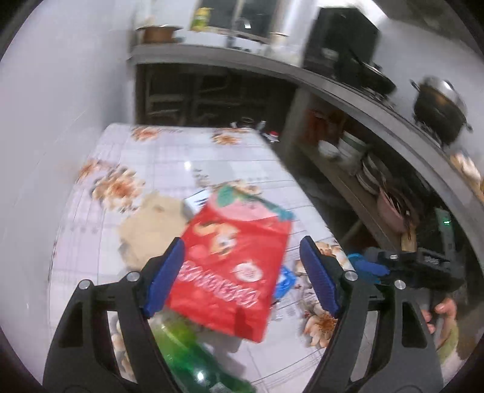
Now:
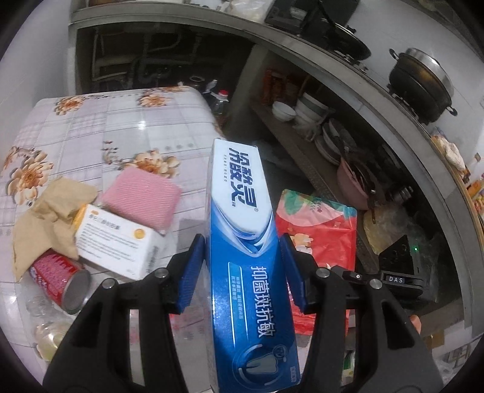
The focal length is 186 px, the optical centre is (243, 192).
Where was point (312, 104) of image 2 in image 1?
[351, 141]
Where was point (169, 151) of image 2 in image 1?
[251, 181]
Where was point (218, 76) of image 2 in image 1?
[264, 118]
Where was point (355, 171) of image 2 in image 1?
[392, 198]
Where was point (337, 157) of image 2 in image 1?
[377, 188]
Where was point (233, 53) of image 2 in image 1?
[277, 95]
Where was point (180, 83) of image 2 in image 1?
[233, 124]
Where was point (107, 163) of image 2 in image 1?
[201, 186]
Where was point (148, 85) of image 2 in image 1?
[201, 124]
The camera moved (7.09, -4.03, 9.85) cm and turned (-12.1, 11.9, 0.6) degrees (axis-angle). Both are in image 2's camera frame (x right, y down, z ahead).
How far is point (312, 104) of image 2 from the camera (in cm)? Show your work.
Match in image 1: (351, 141)
Lens distortion: too large to triangulate
Estimated depth: about 78.7 cm
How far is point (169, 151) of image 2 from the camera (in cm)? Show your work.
Match in image 1: (251, 181)
Lens distortion: too large to triangulate
Estimated depth: about 33.8 cm
